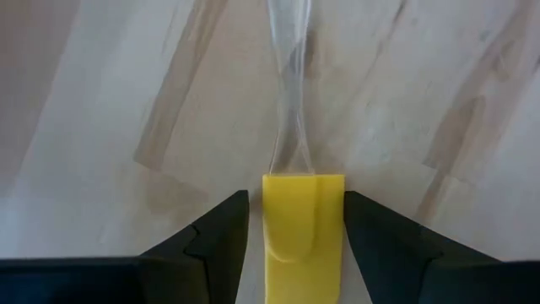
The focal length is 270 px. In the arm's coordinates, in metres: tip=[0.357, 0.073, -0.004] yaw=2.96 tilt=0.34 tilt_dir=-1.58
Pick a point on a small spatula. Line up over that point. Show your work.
Small spatula: pixel (303, 221)
Spot straight below the gripper: (297, 202)
Gap right in the image ≈ 0.002 m
Gap up in the image ≈ -0.004 m
Image right, in the arm's axes = (cos(yaw), sin(yaw)) = (cos(2.96), sin(2.96)) = (-0.984, 0.181)
Image up, in the arm's axes = (-sin(yaw), cos(yaw)) = (-0.181, -0.984)
Move = gap right × image right + gap up × image up = 0.002 × (-0.984, 0.181) + (-0.004) × (-0.181, -0.984) = (-0.001, 0.004) m
Goal = tip + move = (0.357, 0.073) + (-0.001, 0.004) = (0.356, 0.077) m
Distance to move = √((-0.001)² + 0.004²) = 0.004 m
Lined up already (within 0.02 m)? 0.004 < 0.02, so yes
